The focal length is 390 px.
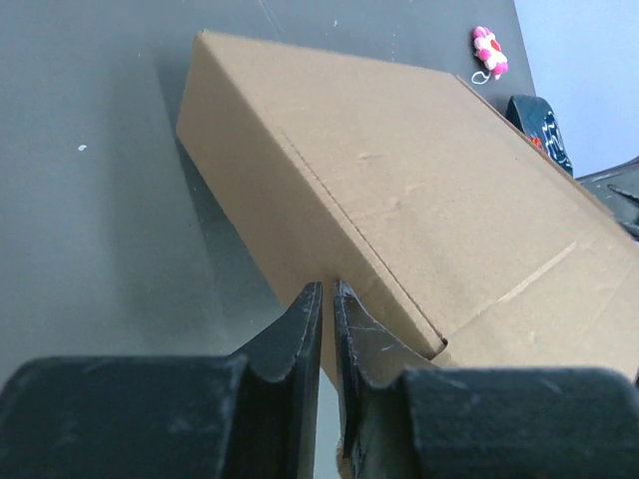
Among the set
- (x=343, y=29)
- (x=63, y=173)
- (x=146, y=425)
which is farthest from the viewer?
(x=343, y=29)

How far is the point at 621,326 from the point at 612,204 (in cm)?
17.8

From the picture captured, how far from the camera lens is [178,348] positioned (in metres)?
0.210

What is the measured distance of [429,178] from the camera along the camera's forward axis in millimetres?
191

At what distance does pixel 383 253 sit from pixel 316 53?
138 millimetres

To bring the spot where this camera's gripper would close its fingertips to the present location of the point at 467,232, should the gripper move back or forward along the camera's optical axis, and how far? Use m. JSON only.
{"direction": "forward", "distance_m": 0.026}

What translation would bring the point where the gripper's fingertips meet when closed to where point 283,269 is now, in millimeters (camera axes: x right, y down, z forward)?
(-19, -6, 23)

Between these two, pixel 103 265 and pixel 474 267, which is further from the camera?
pixel 103 265

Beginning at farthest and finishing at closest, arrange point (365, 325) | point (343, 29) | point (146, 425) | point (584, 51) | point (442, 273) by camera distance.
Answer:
point (584, 51) → point (343, 29) → point (442, 273) → point (365, 325) → point (146, 425)

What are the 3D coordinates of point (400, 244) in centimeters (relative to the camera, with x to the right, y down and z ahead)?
(2.9, 0.2, 14.9)

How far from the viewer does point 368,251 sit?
0.455 feet

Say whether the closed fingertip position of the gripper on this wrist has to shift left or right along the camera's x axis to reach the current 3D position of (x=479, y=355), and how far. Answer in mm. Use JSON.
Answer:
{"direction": "right", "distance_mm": 51}

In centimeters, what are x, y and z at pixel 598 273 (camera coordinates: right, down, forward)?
(14.7, 1.8, 20.7)

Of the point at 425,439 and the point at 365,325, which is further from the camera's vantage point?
the point at 365,325

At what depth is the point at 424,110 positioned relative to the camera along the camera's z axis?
0.244m

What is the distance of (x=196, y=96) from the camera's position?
0.187 meters

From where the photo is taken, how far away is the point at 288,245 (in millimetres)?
165

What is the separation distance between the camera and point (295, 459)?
7.2 centimetres

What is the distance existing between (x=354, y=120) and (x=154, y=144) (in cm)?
11.2

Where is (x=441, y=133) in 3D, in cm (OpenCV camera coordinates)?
(7.0, -6.4, 23.3)

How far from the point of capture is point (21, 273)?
16.9cm

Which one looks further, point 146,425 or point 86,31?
point 86,31

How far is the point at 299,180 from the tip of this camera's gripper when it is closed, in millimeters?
44

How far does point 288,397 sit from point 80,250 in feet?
0.565

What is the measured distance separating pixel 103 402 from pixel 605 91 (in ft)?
2.653

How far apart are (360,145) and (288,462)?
0.463ft

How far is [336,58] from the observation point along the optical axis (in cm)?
22.9
